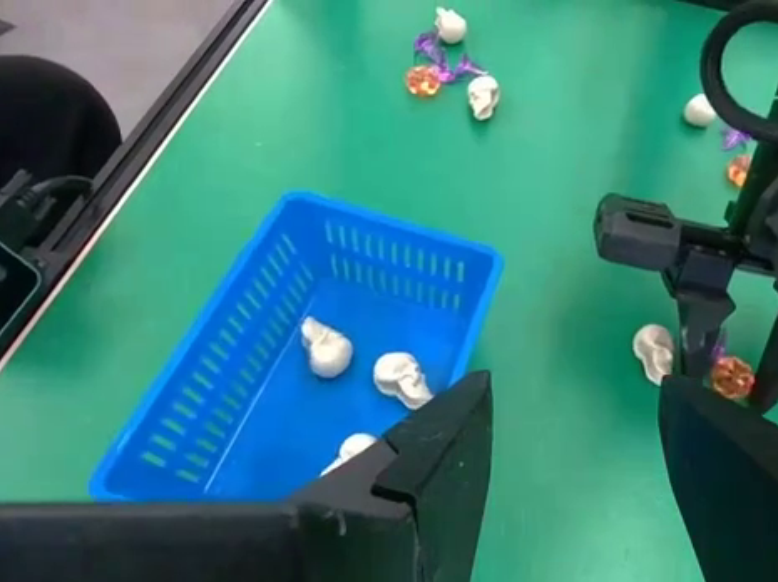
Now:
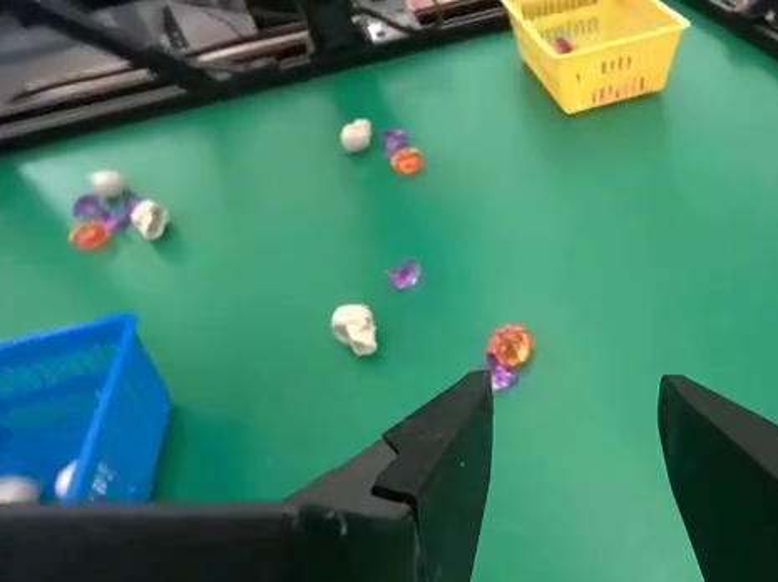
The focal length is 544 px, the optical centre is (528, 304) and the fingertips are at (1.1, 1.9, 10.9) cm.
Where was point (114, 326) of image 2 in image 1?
[484, 256]
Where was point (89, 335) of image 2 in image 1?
[461, 249]
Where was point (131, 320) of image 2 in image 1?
[496, 255]
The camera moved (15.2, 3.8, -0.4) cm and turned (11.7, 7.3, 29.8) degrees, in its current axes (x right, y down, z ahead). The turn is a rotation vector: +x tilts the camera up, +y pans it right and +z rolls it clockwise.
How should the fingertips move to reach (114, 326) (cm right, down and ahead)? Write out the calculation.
Match in image 1: (484, 256)
Lens distortion: small
Without the rotation = (484, 256) rotated by (-11.7, -7.3, -29.8) degrees = (426, 410)
Shift in x = 426 - 114 = 312 px
Pixels from centre = 426 - 528 = -102 px
Depth = (focal length × move right - pixels from centre × move ahead) / shift = (544 × 15.2 - (-102) × (-0.4)) / 312 = (8268.8 - 40.8) / 312 = 8228 / 312 = 26.4 cm
Right of the camera ≈ -20.4 cm
Down from the camera ≈ 1.1 cm
Offset = (right, down, depth) - fingertips = (-20.4, 1.1, 26.4) - (1.1, 1.9, 10.9) = (-21.5, -0.8, 15.5) cm
Between the fingers? no
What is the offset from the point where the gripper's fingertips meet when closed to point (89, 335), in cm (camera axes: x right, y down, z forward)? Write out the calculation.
Match in image 1: (461, 249)
Lens distortion: small
Without the rotation = (461, 249) rotated by (-11.7, -7.3, -29.8) degrees = (401, 416)
Shift in x = 401 - 89 = 312 px
Pixels from centre = 401 - 528 = -127 px
Depth = (focal length × move right - pixels from centre × move ahead) / shift = (544 × 15.2 - (-127) × (-0.4)) / 312 = (8268.8 - 50.8) / 312 = 8218 / 312 = 26.3 cm
Right of the camera ≈ -21.5 cm
Down from the camera ≈ 1.5 cm
Offset = (right, down, depth) - fingertips = (-21.5, 1.5, 26.3) - (1.1, 1.9, 10.9) = (-22.6, -0.4, 15.4) cm
Between the fingers? no
